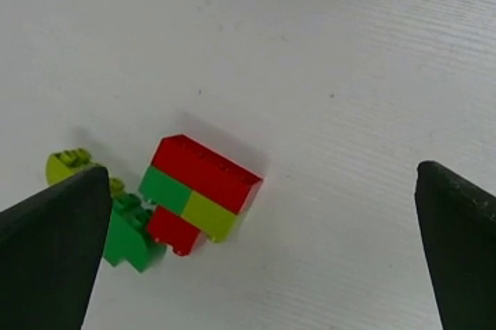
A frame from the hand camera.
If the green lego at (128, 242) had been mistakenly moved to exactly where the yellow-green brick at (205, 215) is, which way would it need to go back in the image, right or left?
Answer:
left
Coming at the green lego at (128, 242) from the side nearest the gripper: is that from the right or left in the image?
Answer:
right
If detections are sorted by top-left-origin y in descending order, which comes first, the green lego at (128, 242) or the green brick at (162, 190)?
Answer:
the green lego
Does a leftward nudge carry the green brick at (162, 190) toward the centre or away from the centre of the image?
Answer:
away from the centre
